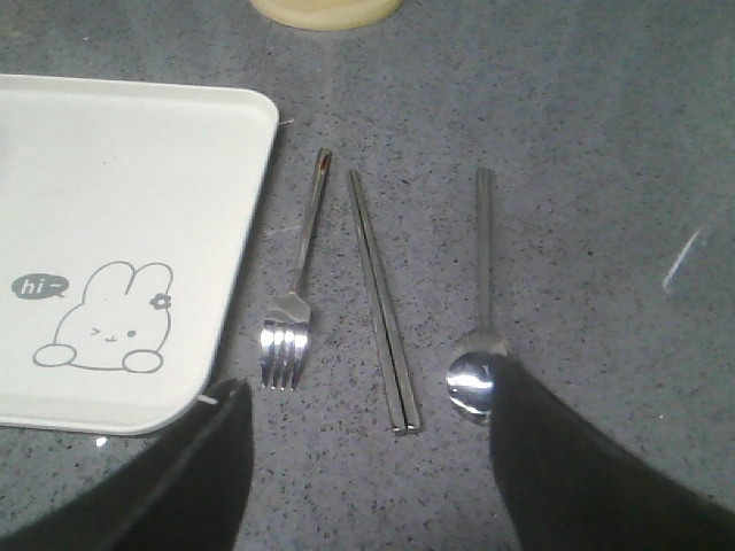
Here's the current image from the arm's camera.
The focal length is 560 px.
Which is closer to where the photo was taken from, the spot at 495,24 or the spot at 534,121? the spot at 534,121
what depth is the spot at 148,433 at 27.4 centimeters
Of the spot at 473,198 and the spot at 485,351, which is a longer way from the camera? the spot at 473,198
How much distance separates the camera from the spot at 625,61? 47.3 centimeters
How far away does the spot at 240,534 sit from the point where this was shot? 24.6 centimeters
